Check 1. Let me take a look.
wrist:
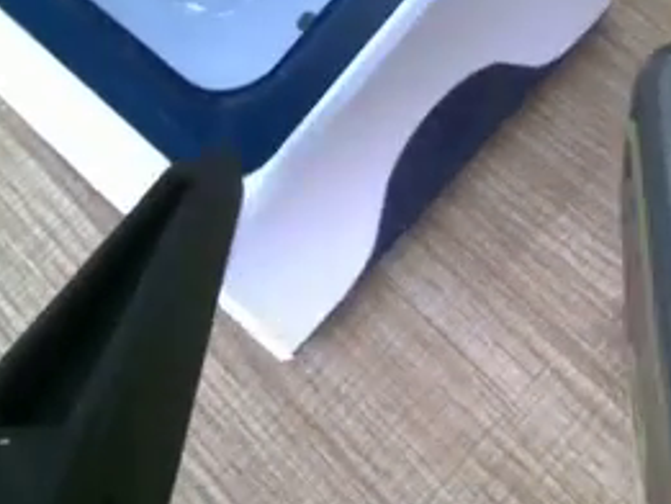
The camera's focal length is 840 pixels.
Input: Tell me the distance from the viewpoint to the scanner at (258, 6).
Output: approximately 14.2 cm
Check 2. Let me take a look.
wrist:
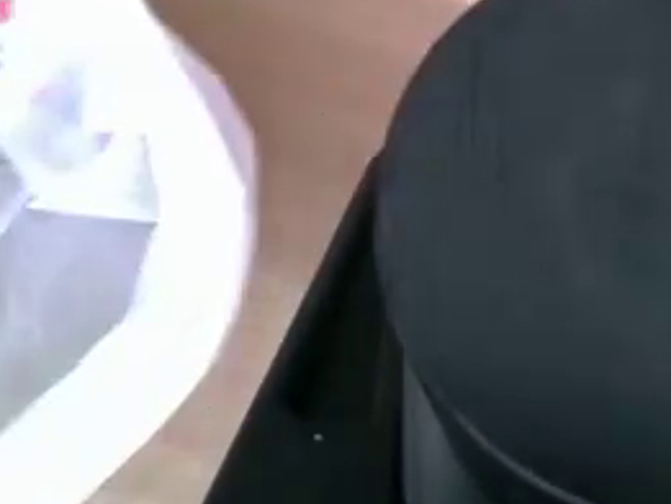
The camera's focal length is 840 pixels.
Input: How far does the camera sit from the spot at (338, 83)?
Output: approximately 51.3 cm
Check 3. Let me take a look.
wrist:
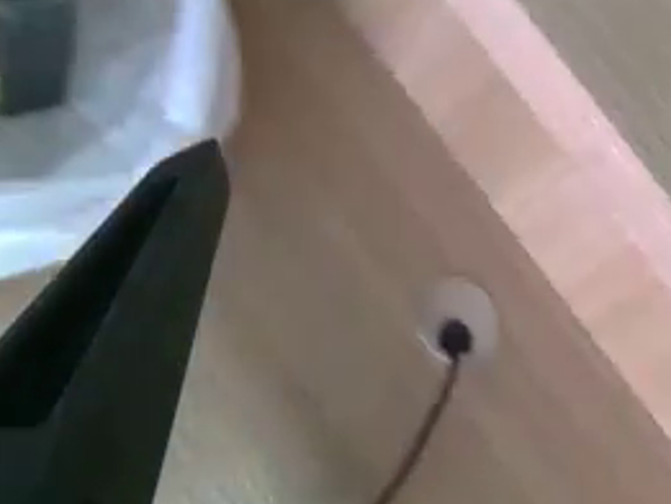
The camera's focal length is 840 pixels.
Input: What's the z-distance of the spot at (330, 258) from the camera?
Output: approximately 52.2 cm
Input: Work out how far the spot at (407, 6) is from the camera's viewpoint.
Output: approximately 54.8 cm
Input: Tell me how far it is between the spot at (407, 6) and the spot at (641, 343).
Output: approximately 27.2 cm
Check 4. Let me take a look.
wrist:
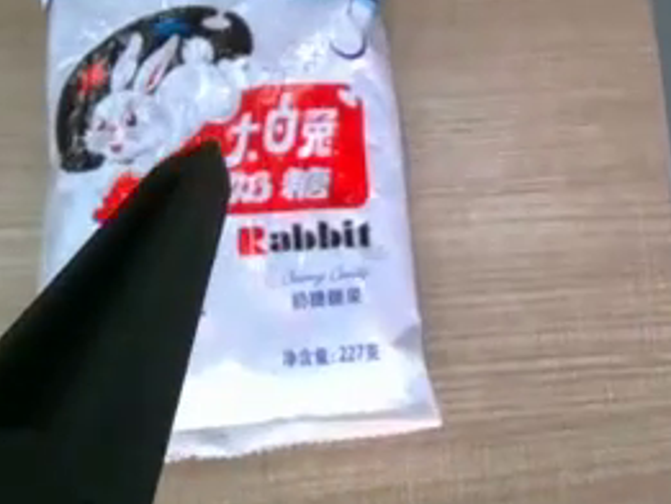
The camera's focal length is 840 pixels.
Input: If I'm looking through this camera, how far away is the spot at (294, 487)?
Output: approximately 30.2 cm
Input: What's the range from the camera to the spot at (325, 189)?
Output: approximately 28.9 cm
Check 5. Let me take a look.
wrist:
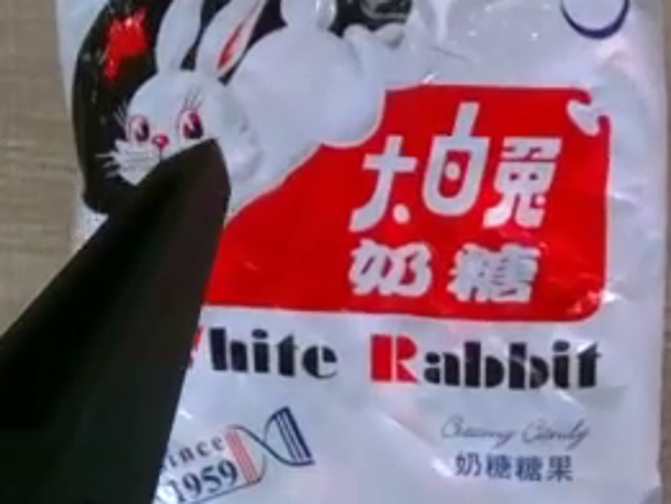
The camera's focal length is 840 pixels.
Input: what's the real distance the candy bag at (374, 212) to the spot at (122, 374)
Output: approximately 7.5 cm
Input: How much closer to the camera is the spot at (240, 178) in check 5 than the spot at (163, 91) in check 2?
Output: 25.7 cm
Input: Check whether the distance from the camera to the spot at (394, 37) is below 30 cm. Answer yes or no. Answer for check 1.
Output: yes
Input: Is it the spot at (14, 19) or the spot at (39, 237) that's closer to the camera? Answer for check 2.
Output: the spot at (14, 19)
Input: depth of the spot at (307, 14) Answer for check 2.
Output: approximately 52.6 cm
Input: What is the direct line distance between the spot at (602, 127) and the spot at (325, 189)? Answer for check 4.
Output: approximately 11.0 cm
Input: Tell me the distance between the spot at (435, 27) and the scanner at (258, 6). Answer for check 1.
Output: approximately 3.0 cm
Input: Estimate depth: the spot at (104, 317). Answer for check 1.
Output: approximately 9.8 cm
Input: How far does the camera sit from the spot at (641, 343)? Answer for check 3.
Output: approximately 53.9 cm
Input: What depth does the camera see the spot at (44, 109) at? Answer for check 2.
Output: approximately 43.6 cm
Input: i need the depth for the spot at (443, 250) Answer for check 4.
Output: approximately 31.0 cm
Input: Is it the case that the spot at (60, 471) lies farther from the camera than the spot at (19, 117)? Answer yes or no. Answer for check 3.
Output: no
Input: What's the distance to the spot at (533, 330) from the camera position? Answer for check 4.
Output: approximately 29.9 cm
